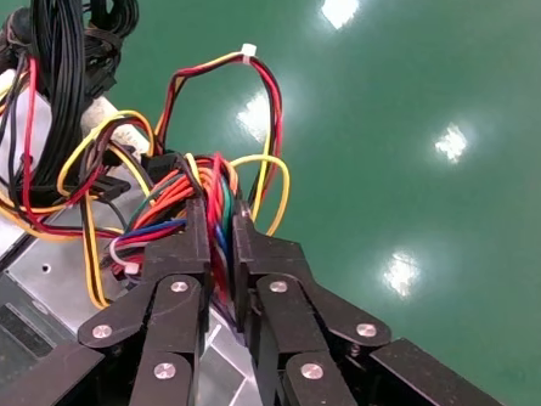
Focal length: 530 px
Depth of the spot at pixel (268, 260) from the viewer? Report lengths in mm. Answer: 128mm.
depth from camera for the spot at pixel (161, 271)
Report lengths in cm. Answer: 11.9cm.
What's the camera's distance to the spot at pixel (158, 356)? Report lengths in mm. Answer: 90mm.
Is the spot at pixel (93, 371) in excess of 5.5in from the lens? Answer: No.
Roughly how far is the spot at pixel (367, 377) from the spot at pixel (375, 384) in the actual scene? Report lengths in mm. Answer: 2mm.
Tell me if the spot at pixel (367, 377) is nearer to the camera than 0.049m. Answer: No.
